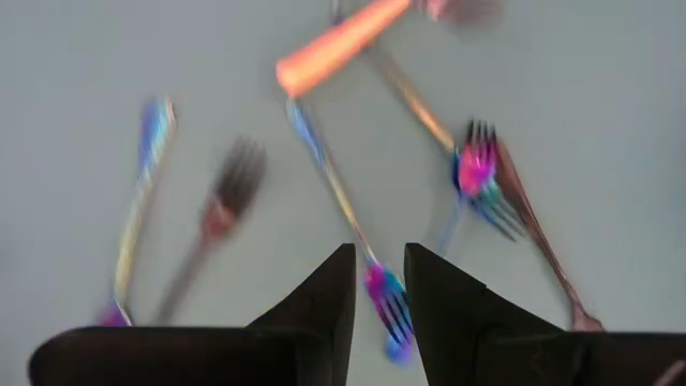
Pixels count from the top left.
Of the point at (x=582, y=86) and the point at (x=426, y=312), the more distant from the viewpoint is the point at (x=582, y=86).
Weighing the point at (x=97, y=172) against the point at (x=502, y=368) for camera distance, the nearer is the point at (x=502, y=368).
The straight-line distance between the point at (x=97, y=172) and the point at (x=502, y=368) is 10.3 inches.
The point at (x=606, y=218) lies at roughly 9.8 inches from the camera.
Between the point at (x=590, y=117) and the point at (x=582, y=86), the distance is 0.9 inches.
The depth of the point at (x=590, y=117) is 10.0 inches.
